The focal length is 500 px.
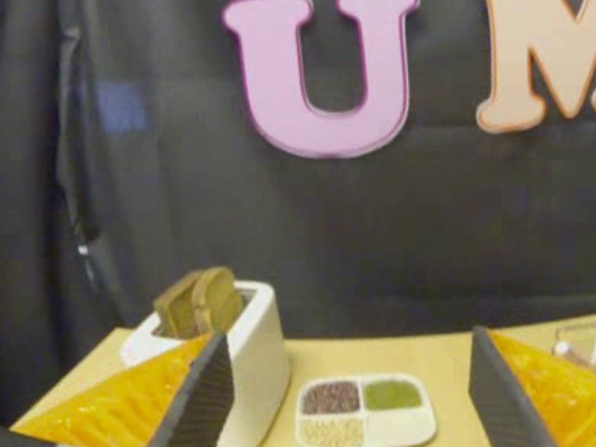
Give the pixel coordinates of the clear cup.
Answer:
(593,349)

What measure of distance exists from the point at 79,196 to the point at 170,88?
25.7cm

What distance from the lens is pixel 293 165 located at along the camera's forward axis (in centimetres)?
76.8

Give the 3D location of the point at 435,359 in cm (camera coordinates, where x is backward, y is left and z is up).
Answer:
(-64.0, -17.5, -21.5)

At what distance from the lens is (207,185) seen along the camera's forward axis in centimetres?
79.4

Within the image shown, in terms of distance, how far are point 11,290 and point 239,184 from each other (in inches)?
16.44

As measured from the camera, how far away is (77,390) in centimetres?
58.9

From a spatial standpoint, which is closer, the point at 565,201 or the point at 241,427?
the point at 241,427

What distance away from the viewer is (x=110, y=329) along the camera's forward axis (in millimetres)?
871

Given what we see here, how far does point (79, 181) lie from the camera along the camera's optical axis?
0.788 m

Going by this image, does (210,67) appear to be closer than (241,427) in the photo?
No

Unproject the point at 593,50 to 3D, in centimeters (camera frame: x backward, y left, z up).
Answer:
(-65.2, -46.4, 30.1)

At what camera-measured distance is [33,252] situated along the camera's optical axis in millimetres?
718

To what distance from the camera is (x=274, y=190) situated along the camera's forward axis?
78.4 centimetres

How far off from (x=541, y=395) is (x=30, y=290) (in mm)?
782

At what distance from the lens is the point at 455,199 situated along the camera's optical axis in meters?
0.756

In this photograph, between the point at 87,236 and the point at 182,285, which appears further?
the point at 87,236

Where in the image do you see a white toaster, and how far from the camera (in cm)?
(250, 369), 47.9 cm

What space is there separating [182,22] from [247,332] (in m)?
0.545
